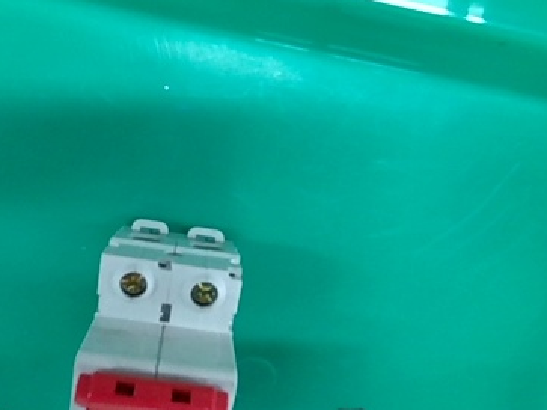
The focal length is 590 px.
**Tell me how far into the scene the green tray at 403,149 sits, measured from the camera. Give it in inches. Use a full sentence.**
The z-distance from the camera to the green tray at 403,149 is 7.4 inches.

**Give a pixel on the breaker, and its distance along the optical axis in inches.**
149,397, 4.7 inches

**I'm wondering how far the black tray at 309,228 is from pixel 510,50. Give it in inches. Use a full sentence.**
I can't answer that: there isn't a black tray in the photo.

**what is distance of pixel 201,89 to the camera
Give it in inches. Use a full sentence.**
From the viewpoint of this photo, pixel 201,89 is 6.9 inches away.

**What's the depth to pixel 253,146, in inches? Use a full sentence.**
In camera coordinates, pixel 253,146 has a depth of 7.1 inches.

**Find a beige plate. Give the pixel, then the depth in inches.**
I don't see the beige plate anywhere in the frame.

